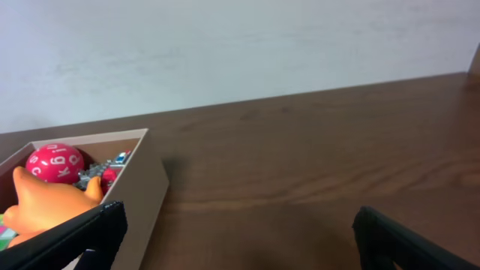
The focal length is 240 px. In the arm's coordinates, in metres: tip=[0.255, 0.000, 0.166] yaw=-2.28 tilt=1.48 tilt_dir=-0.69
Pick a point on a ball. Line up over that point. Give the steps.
Ball: at (55, 163)
Where the gripper would land: below the picture
Offset right in the picture ~ -0.259 m
Offset up in the picture ~ 0.189 m
Picture right, in the arm's axes = (cos(yaw), sin(yaw)) = (cos(-2.28), sin(-2.28)) = (-0.651, -0.759)
Picture up, in the arm's axes = (-sin(yaw), cos(yaw)) = (0.759, -0.651)
Move = offset right * picture right + offset up * picture up = -0.259 * (-0.651, -0.759) + 0.189 * (0.759, -0.651) = (0.312, 0.074) m
New position = tip + move = (0.255, 0.000) + (0.312, 0.074) = (0.567, 0.074) m
Length of the move = sqrt(0.312**2 + 0.074**2) = 0.321 m
Lined up before the move (within 0.02 m)? 0.321 >= 0.02, so no
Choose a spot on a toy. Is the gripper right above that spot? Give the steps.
Toy: at (46, 202)
Where the gripper would land: below the picture
Offset right in the picture ~ -0.223 m
Offset up in the picture ~ 0.118 m
Picture right, in the arm's axes = (cos(yaw), sin(yaw)) = (cos(-2.28), sin(-2.28)) = (-0.651, -0.759)
Picture up, in the arm's axes = (-sin(yaw), cos(yaw)) = (0.759, -0.651)
Move = offset right * picture right + offset up * picture up = -0.223 * (-0.651, -0.759) + 0.118 * (0.759, -0.651) = (0.235, 0.092) m
New position = tip + move = (0.255, 0.000) + (0.235, 0.092) = (0.490, 0.092) m
Length of the move = sqrt(0.235**2 + 0.092**2) = 0.252 m
Lined up (within 0.02 m)? 0.252 >= 0.02, so no
